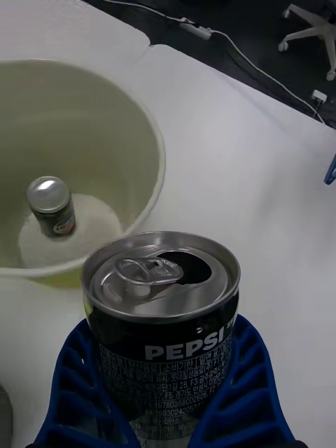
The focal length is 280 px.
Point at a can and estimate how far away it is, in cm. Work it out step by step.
Position in the image: (52, 203)
Endpoints: (32, 210), (72, 202)
Span in the image = sqrt((72 - 32)^2 + (210 - 202)^2) = 41 px
Actual span ≈ 5.0 cm
Distance = focal length * actual span / span in the image = 280 * 5.0 / 41 = 34.1 cm
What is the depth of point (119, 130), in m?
0.297
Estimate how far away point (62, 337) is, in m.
0.375
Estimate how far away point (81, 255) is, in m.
0.421
